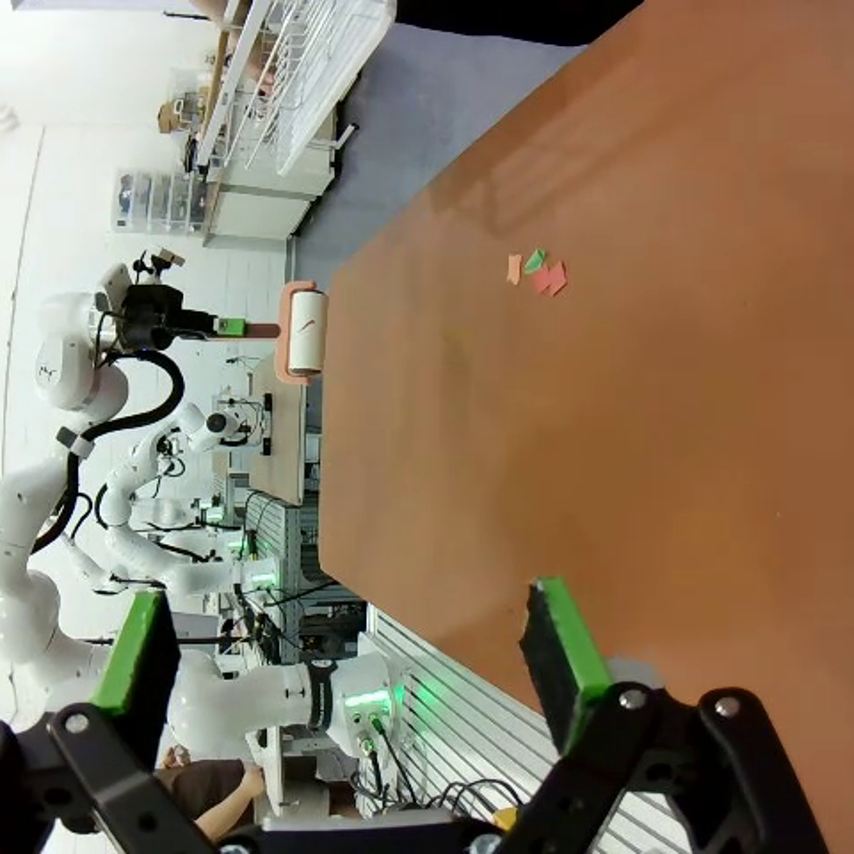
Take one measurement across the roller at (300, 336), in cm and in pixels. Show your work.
Real span ≈ 13.6 cm
Edges: (296, 384), (306, 281)
Span in the image = √((306 - 296)² + (384 - 281)²) = 103 px
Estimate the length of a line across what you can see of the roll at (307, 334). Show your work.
Real span ≈ 11.2 cm
Edges: (305, 376), (310, 291)
Span in the image = √((310 - 305)² + (376 - 291)²) = 85 px
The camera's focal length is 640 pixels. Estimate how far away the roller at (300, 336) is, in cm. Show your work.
Depth = focal length · real span / span in the image = 640 · 13.6 / 103 = 84.5 cm
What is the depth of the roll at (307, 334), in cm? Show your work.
Depth = focal length · real span / span in the image = 640 · 11.2 / 85 = 84.3 cm
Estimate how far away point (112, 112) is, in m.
3.459
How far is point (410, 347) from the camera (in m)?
0.955
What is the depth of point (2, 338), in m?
3.312
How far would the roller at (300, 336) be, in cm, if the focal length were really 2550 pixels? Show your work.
Depth = focal length · real span / span in the image = 2550 · 13.6 / 103 = 336.7 cm
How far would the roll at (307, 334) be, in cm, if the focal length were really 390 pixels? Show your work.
Depth = focal length · real span / span in the image = 390 · 11.2 / 85 = 51.4 cm
